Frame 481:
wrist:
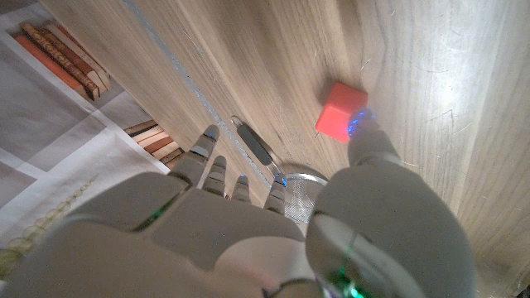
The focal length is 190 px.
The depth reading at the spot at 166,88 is 374 millimeters.
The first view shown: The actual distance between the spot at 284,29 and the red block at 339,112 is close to 102 millimeters.
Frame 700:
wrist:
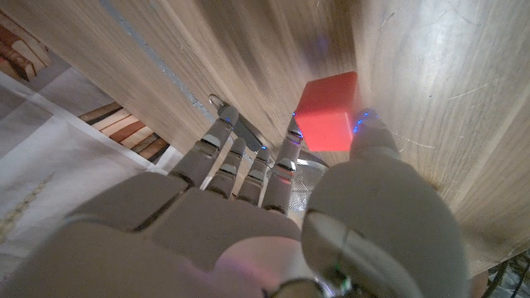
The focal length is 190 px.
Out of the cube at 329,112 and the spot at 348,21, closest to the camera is the cube at 329,112.
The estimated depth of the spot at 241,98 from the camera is 261 millimeters.
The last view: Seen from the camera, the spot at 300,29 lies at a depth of 163 millimeters.
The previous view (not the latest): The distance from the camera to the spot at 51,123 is 369 millimeters.
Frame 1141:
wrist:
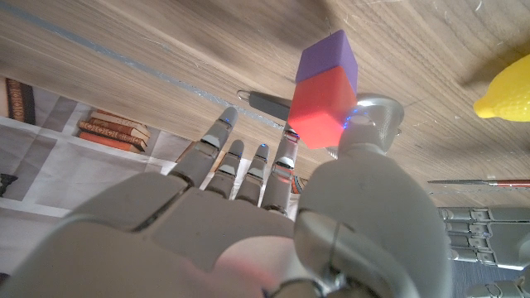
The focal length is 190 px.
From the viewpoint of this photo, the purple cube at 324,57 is 146 millimeters away.
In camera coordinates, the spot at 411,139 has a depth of 343 millimeters.
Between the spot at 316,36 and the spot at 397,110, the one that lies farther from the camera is the spot at 397,110.
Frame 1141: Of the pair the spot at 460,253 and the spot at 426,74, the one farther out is the spot at 460,253.
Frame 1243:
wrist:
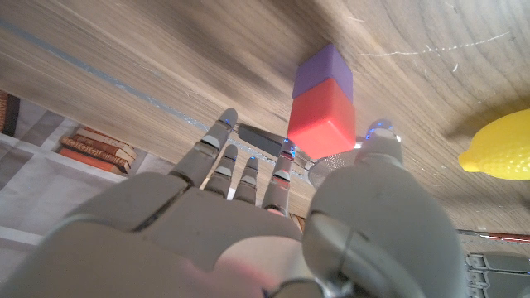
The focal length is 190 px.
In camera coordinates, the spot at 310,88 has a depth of 151 millimeters.
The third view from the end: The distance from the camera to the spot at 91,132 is 395 millimeters.
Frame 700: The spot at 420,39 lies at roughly 138 millimeters from the camera.
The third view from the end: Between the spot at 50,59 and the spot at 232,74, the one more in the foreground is the spot at 232,74.
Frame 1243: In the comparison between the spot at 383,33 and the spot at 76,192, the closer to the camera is the spot at 383,33.
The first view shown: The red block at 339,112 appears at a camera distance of 194 millimeters.
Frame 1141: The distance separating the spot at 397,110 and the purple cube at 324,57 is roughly 191 millimeters.
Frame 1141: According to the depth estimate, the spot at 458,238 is 329 millimeters from the camera.
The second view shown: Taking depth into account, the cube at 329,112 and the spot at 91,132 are 498 millimeters apart.
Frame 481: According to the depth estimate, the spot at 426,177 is 256 millimeters from the camera.
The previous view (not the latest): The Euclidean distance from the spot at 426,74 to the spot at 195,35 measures 277 millimeters.
